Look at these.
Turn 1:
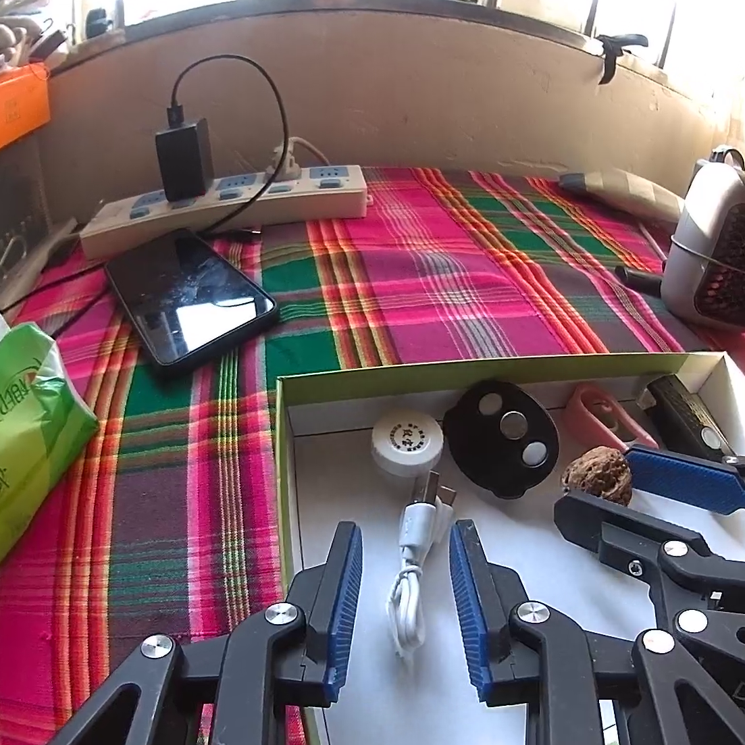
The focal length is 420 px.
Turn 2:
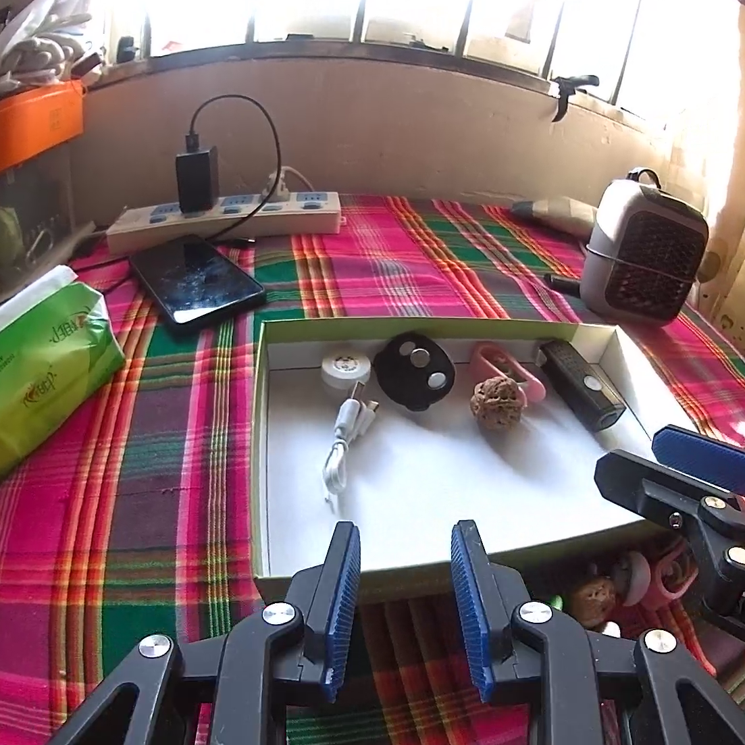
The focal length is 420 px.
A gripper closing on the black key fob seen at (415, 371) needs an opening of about 0.05 m.
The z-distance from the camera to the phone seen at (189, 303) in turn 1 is 0.21 m.
